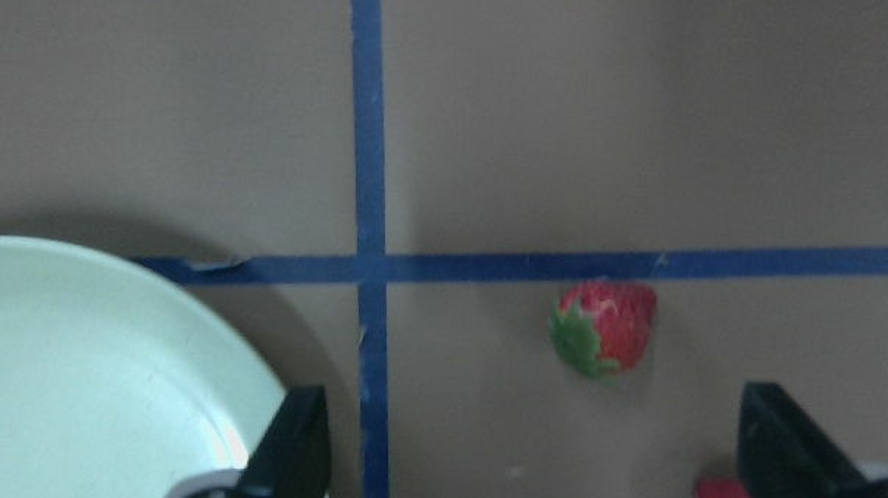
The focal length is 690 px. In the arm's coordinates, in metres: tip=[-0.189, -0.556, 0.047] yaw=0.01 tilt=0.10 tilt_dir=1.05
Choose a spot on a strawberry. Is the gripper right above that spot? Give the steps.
Strawberry: pixel (603, 319)
Where the gripper would land: (509, 327)
Offset right in the image ≈ 0.027 m
Offset up in the image ≈ 0.009 m
Image right, in the arm's axes = (cos(yaw), sin(yaw)) = (cos(0.01), sin(0.01)) = (1.000, 0.010)
Image up, in the arm's axes = (-sin(yaw), cos(yaw)) = (-0.010, 1.000)
Move = offset right × image right + offset up × image up = 0.027 × (1.000, 0.010) + 0.009 × (-0.010, 1.000) = (0.027, 0.009) m
Target = tip + move = (-0.189, -0.556) + (0.027, 0.009) = (-0.162, -0.547) m
Distance to move = √(0.027² + 0.009²) = 0.028 m
Lined up (within 0.02 m)? 0.028 ≥ 0.02, so no
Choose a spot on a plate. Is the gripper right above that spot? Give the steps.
Plate: pixel (135, 392)
Where the gripper would land: (509, 327)
Offset right in the image ≈ -0.127 m
Offset up in the image ≈ -0.020 m
Image right, in the arm's axes = (cos(yaw), sin(yaw)) = (cos(0.01), sin(0.01)) = (1.000, 0.010)
Image up, in the arm's axes = (-sin(yaw), cos(yaw)) = (-0.010, 1.000)
Move = offset right × image right + offset up × image up = -0.127 × (1.000, 0.010) + (-0.020) × (-0.010, 1.000) = (-0.127, -0.021) m
Target = tip + move = (-0.189, -0.556) + (-0.127, -0.021) = (-0.316, -0.577) m
Distance to move = √((-0.127)² + (-0.021)²) = 0.129 m
Lined up (within 0.02 m)? 0.129 ≥ 0.02, so no
